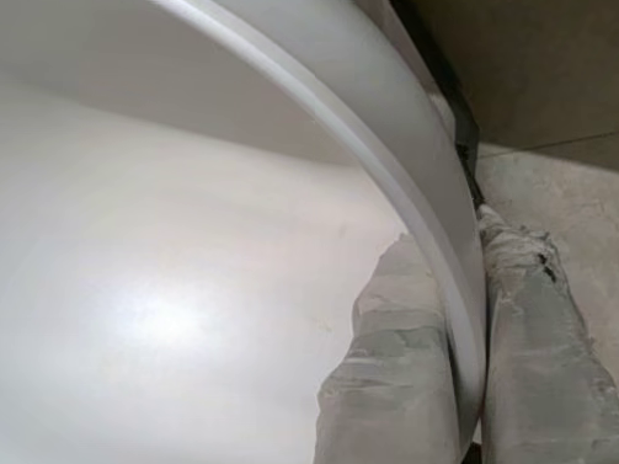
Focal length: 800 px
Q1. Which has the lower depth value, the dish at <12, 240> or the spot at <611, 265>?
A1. the dish at <12, 240>

